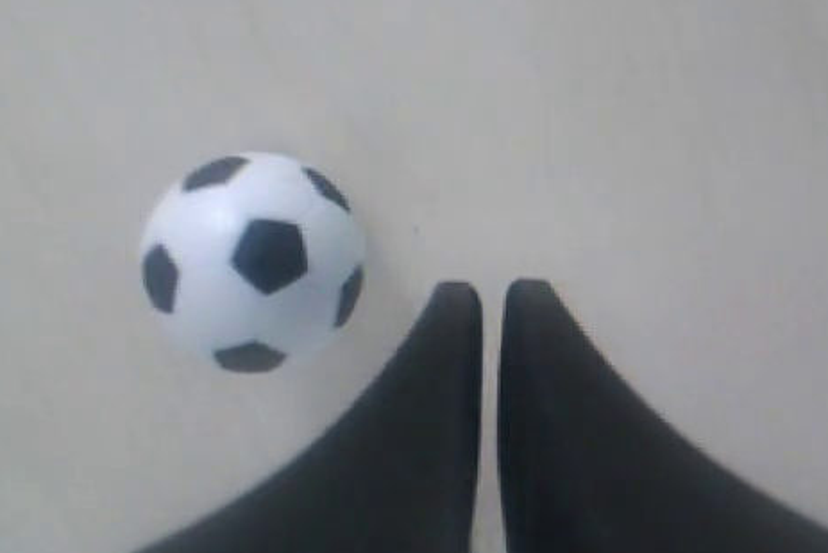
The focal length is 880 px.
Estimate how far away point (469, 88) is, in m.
0.146
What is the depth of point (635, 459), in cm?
7.3
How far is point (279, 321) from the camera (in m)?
0.129
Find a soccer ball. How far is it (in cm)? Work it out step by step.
Location: (253, 262)
Endpoints: (154, 309), (349, 211)
Apparent span = √((349 − 154)² + (309 − 211)²) = 218 px
Physical span ≈ 3.2 cm
Depth = focal length × physical span / apparent span = 880 × 3.2 / 218 = 12.9 cm
